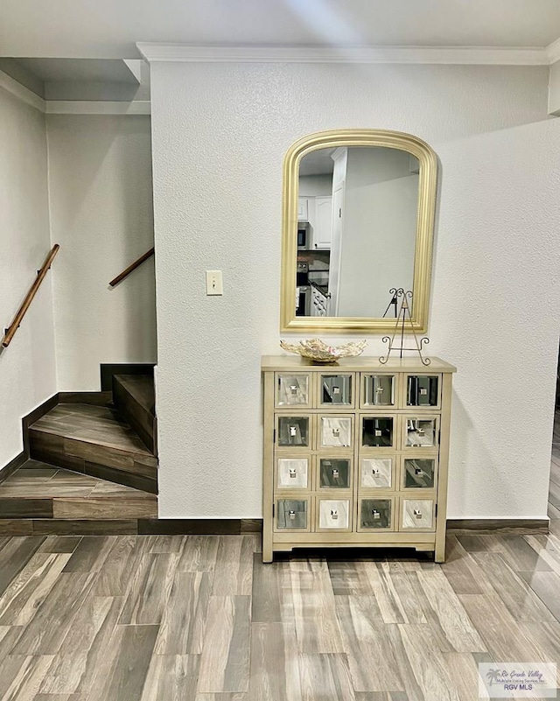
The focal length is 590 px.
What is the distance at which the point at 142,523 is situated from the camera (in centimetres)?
290

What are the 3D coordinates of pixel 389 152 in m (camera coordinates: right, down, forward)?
(0.50, -0.90, 2.68)

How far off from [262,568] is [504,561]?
112 centimetres

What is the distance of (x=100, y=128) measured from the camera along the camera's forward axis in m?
3.62

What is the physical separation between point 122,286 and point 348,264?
5.60 feet

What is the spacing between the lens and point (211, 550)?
278 cm

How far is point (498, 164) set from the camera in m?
2.68

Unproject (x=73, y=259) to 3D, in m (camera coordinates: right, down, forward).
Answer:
(-1.32, -0.58, 3.73)

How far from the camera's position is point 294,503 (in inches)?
105

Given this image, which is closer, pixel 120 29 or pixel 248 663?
pixel 248 663

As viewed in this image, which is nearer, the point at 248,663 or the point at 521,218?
the point at 248,663

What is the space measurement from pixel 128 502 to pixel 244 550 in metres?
0.63

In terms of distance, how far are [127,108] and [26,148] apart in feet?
2.20

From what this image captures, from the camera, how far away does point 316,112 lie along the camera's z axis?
104 inches

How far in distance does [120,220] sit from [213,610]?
96.2 inches

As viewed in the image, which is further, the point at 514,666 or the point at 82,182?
the point at 82,182

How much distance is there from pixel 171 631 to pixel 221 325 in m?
1.31

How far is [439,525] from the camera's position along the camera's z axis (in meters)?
2.67

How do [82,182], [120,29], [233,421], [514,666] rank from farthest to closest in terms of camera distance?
[82,182] → [233,421] → [120,29] → [514,666]

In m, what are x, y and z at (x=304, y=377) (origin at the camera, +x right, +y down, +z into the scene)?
(0.11, 0.12, 2.58)

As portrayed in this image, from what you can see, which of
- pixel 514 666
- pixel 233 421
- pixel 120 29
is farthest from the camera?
pixel 233 421

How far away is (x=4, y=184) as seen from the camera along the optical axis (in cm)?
302

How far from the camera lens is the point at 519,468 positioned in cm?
291
